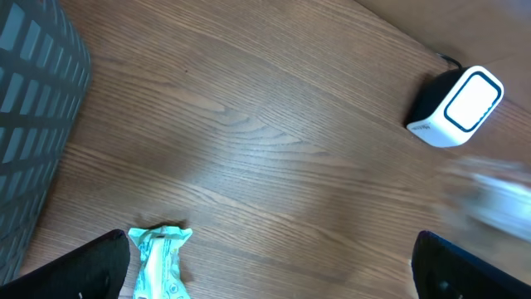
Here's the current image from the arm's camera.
How far off are the gripper fingertips from the teal packet?
[a] 177 millimeters [b] 294 millimeters
Answer:
b
